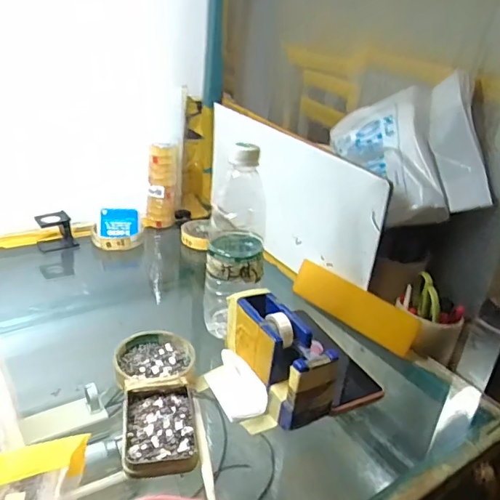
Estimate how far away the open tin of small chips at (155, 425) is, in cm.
41.9
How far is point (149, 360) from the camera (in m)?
0.483
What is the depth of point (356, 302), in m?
0.601
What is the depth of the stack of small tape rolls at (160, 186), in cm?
83.4
